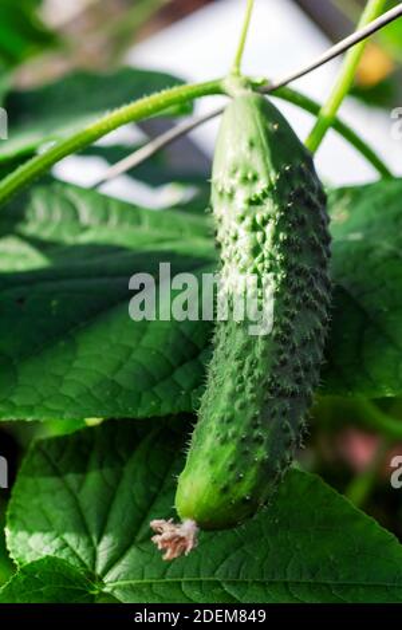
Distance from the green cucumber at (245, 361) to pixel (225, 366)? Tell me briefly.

Around 0.6 cm.

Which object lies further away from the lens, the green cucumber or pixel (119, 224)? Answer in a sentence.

Pixel (119, 224), it's more distant.

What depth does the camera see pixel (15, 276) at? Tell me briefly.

47.8 cm or so.

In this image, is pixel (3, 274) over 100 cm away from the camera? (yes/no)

No

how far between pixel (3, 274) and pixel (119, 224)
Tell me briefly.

6.5 cm or so.

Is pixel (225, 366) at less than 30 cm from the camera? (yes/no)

No

